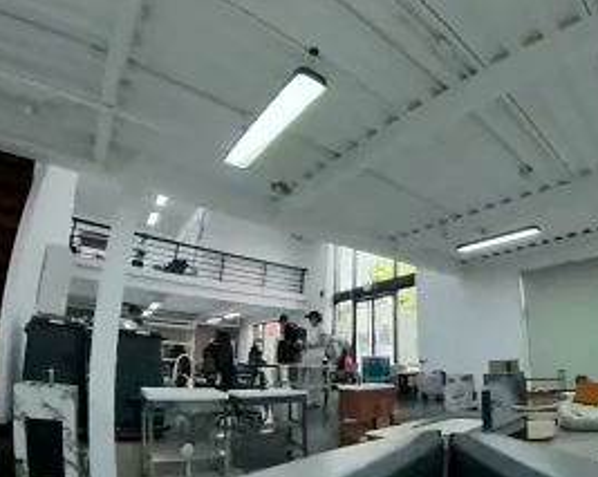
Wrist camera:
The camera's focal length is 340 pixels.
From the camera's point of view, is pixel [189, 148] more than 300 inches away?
Nope.
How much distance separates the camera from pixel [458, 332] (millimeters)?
The depth is 5286 millimeters.
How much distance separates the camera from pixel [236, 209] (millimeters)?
4041 millimeters.
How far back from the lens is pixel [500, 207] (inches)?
Roughly 139.6 inches.
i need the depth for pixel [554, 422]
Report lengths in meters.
Roughly 3.127 meters from the viewpoint.
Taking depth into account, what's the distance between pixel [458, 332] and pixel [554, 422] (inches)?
They're about 92.3 inches apart.
